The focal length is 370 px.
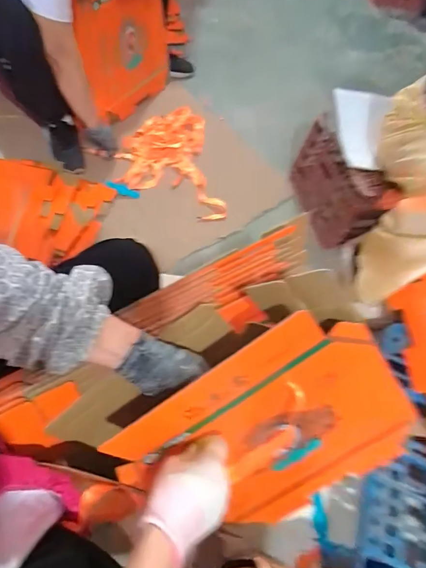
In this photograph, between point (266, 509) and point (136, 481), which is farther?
point (266, 509)

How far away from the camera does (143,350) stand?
1.374 ft

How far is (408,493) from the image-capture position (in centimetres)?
70.1

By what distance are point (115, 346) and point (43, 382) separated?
102 mm

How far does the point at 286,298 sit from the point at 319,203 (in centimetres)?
75.0

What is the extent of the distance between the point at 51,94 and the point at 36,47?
0.127m

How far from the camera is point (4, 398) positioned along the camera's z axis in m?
0.417

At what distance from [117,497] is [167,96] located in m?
1.338

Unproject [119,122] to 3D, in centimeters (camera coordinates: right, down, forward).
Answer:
(-34.8, -60.0, 128.9)

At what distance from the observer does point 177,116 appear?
4.061ft

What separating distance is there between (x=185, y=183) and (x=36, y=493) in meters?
0.868

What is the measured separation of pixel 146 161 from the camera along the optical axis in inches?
45.01

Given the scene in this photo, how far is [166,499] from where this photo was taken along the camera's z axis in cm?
38.8

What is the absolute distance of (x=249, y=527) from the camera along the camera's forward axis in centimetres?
74.7

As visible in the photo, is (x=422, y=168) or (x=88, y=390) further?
(x=422, y=168)

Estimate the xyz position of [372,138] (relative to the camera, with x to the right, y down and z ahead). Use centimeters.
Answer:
(43.5, -40.8, 105.0)

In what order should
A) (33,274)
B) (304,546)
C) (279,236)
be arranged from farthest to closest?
(304,546), (279,236), (33,274)

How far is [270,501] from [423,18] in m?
2.187

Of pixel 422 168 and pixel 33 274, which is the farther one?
pixel 422 168

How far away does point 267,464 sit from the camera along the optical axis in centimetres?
58.8

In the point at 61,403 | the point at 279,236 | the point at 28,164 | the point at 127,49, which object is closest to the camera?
the point at 61,403

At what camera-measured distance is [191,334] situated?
19.21 inches

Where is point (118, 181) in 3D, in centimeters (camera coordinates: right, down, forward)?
(-29.2, -31.5, 108.6)
